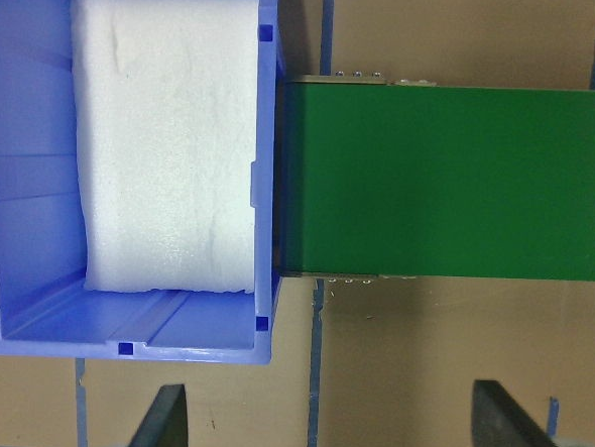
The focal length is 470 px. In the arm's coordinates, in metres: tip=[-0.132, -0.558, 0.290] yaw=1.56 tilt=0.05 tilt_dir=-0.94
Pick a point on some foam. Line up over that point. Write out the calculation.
Foam: at (166, 63)
Going straight down, the gripper lands at: (315, 261)
Error right in the image: about -0.125 m
Error up in the image: about 0.164 m
Image right, in the arm's axes = (cos(yaw), sin(yaw)) = (cos(1.56), sin(1.56)) = (0.011, 1.000)
Image up, in the arm's axes = (-sin(yaw), cos(yaw)) = (-1.000, 0.011)
Move = error right * image right + error up * image up = -0.125 * (0.011, 1.000) + 0.164 * (-1.000, 0.011) = (-0.165, -0.123) m
Target = tip + move = (-0.132, -0.558) + (-0.165, -0.123) = (-0.297, -0.681) m
Distance to move = sqrt((-0.165)^2 + (-0.123)^2) = 0.206 m
Lined up before moving (within 0.02 m)? 0.206 >= 0.02, so no
